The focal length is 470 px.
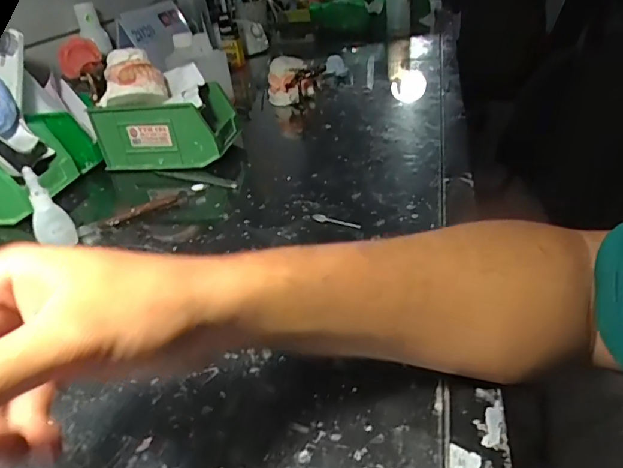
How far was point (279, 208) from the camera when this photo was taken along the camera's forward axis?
513 millimetres

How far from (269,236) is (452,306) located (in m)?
0.248

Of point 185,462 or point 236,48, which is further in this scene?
point 236,48

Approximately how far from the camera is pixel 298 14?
1.535 metres

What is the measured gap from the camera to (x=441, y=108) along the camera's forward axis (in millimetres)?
736

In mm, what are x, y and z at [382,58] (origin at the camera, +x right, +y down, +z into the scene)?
(220, -542, 1461)

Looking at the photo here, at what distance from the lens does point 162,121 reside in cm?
60.2

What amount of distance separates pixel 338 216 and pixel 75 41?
546 mm

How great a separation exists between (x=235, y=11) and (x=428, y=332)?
1.425 metres

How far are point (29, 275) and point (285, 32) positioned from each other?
1571 mm

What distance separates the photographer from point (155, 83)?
1.965 ft

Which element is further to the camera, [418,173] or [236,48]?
[236,48]

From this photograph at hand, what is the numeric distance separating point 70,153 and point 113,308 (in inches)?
20.64

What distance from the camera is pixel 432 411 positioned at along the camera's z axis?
27.5 cm

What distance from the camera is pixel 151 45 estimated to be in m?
0.952

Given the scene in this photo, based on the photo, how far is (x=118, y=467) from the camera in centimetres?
26.9

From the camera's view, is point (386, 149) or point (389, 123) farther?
point (389, 123)

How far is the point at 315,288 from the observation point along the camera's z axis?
0.230 meters

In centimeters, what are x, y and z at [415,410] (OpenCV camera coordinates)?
(6.1, 10.4, 27.8)

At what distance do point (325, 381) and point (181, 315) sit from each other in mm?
135

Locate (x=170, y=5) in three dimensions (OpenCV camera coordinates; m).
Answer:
(-0.316, -0.512, 1.058)

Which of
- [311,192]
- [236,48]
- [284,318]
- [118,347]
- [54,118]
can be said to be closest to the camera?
[118,347]

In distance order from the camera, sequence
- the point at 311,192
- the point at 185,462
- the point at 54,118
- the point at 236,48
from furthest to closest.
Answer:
the point at 236,48 → the point at 54,118 → the point at 311,192 → the point at 185,462
